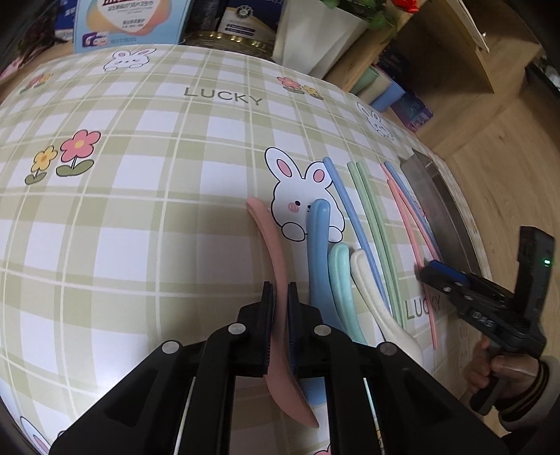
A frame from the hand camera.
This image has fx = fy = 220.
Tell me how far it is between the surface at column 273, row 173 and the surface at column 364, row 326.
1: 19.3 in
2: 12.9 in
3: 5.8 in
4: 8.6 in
3: 5.8 in
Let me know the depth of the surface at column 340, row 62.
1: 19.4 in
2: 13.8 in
2: 13.8 in
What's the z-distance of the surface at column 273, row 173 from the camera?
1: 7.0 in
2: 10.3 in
1: 7.0 in
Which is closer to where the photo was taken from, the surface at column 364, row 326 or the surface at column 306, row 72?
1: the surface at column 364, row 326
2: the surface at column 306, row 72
1: the surface at column 364, row 326
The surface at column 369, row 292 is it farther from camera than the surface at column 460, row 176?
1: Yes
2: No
2: No
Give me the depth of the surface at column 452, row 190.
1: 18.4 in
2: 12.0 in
1: 18.4 in
